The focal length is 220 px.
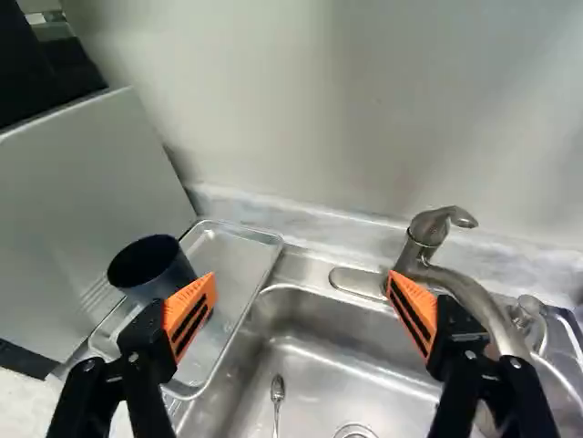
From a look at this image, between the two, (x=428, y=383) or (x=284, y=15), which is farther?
(x=428, y=383)

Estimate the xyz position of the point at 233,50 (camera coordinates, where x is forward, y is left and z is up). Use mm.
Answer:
(327, 99, 268)

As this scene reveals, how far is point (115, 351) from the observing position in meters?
0.35

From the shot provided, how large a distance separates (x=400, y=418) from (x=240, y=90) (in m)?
0.70

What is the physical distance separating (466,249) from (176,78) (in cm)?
61.3

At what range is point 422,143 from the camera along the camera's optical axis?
332mm

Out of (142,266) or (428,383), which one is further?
(428,383)

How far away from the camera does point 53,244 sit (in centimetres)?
28.6

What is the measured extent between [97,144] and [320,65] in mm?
341

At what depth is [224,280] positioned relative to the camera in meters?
0.46

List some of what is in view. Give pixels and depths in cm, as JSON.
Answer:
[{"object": "sink", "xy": [328, 366], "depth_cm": 51.1}, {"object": "faucet", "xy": [469, 295], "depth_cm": 20.3}, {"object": "dark blue tumbler", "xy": [150, 270], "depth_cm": 33.3}, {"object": "metal tray", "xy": [230, 251], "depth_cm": 51.2}]

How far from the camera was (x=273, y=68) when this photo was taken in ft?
1.07

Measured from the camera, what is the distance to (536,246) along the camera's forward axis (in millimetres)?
371

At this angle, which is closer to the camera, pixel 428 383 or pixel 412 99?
pixel 412 99

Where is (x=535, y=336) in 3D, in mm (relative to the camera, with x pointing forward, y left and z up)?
(306, -345, -158)

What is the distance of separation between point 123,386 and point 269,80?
39.0cm

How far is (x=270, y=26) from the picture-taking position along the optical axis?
293 mm

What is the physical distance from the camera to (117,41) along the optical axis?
1.212 ft
